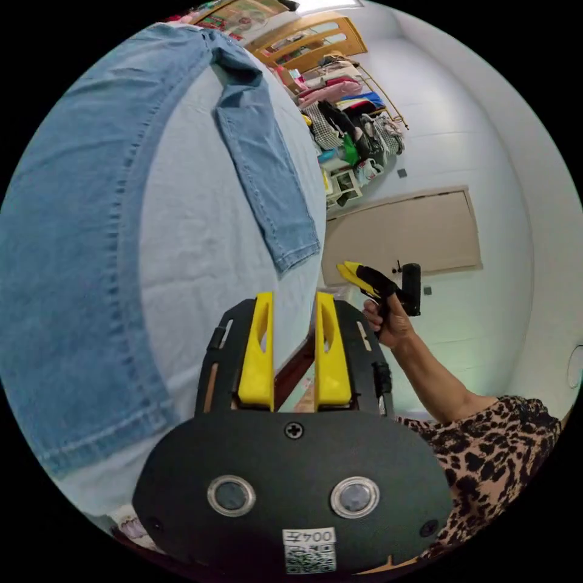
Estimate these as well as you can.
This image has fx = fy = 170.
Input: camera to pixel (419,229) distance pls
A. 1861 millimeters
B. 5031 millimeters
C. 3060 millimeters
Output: A
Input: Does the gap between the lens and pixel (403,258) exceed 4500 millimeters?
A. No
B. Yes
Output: A
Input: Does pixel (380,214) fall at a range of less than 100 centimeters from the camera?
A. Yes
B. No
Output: B
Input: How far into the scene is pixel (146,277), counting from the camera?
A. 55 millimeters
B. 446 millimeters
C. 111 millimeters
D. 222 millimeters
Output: C
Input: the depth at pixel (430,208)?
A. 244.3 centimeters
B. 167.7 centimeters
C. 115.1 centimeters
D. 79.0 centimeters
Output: B
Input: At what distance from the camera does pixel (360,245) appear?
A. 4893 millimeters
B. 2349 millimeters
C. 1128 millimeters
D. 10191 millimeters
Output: B
